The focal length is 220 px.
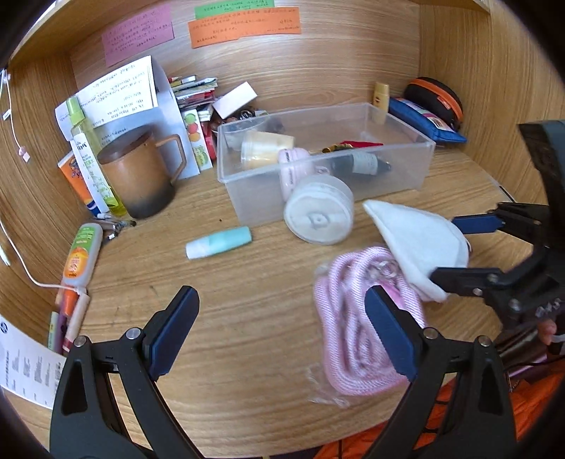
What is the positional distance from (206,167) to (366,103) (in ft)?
0.98

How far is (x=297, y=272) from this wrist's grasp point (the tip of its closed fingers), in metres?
0.07

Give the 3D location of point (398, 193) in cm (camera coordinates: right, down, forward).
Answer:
(15.8, -4.8, 26.2)

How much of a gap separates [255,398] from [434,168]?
409 millimetres

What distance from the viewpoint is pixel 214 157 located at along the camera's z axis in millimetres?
343

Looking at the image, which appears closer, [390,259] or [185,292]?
[185,292]

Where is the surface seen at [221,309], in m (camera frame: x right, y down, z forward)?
(-0.055, 0.072, 0.179)

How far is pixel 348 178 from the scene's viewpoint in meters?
0.22

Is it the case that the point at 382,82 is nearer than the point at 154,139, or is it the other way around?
the point at 154,139

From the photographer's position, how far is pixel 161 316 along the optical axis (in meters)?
0.08

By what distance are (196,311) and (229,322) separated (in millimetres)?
76

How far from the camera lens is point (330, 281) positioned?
160mm

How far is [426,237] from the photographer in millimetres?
140

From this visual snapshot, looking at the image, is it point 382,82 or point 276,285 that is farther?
point 382,82

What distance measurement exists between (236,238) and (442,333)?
0.730 feet

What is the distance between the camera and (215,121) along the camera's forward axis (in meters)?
0.33

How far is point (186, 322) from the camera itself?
89 millimetres

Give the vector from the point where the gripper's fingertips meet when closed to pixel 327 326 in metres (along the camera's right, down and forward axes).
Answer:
(0.031, 0.033, 0.007)

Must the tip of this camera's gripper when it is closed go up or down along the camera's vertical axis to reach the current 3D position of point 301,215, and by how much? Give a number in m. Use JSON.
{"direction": "up", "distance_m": 0.047}

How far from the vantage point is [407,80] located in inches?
15.27

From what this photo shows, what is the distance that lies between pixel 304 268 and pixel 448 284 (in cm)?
12.8

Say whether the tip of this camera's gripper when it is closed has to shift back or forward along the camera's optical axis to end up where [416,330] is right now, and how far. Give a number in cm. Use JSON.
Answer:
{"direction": "back", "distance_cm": 6.4}

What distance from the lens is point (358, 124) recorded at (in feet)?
1.11

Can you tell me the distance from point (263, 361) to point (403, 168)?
0.26m

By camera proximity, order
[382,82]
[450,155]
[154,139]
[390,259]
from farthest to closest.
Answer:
[382,82] → [450,155] → [154,139] → [390,259]

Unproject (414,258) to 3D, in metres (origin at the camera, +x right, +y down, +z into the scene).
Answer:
(0.094, 0.021, 0.134)

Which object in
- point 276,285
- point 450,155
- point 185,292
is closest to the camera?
point 185,292
